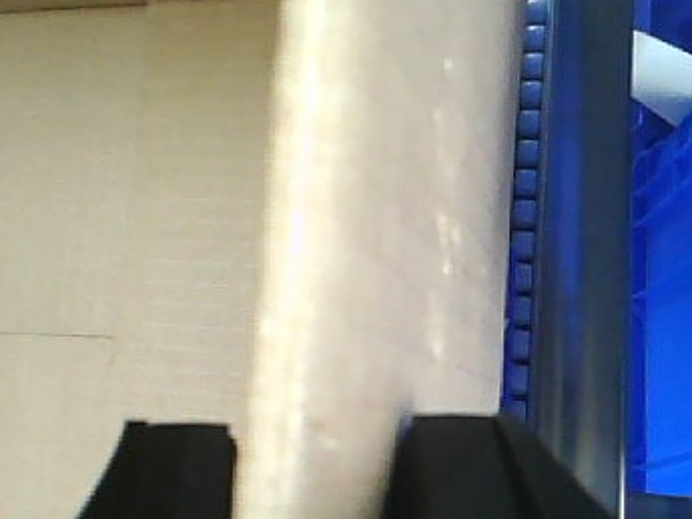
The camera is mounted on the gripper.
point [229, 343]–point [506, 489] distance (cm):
23.7
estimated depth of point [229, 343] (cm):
33.1
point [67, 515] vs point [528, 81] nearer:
point [67, 515]
